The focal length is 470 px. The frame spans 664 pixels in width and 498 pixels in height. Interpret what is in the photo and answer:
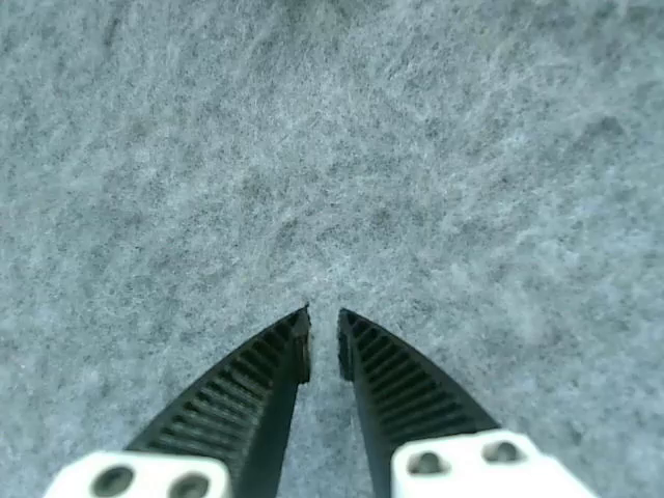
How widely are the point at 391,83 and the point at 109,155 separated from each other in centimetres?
9.8

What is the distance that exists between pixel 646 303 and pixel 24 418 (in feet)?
0.650

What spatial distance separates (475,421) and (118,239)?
0.416 ft

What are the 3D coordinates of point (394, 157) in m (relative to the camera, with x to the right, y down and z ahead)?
(0.018, -0.026, 0.134)

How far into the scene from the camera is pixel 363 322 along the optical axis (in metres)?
0.120

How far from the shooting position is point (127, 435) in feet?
0.503

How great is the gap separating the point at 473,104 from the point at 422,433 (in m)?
0.088

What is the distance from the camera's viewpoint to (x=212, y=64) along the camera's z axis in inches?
5.96

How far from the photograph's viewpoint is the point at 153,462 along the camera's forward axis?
0.240 feet

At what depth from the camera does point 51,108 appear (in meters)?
0.168

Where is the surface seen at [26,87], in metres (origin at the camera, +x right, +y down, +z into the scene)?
(-0.112, -0.059, 0.172)

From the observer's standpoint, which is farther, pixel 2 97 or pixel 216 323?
pixel 2 97

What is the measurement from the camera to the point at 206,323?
147mm

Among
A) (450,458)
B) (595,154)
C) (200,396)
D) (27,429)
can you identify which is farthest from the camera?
(27,429)

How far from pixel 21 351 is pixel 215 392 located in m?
0.115

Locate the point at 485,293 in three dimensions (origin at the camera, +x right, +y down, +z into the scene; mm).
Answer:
(41, 12, 125)

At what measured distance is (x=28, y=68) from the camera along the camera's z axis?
17.3 cm

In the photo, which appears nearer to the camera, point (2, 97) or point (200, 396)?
point (200, 396)

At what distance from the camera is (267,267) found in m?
0.143

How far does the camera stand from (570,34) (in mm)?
122

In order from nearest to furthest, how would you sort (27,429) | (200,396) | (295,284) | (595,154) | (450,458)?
(450,458) → (200,396) → (595,154) → (295,284) → (27,429)

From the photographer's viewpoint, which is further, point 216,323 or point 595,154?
point 216,323

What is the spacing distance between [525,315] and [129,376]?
4.87 inches
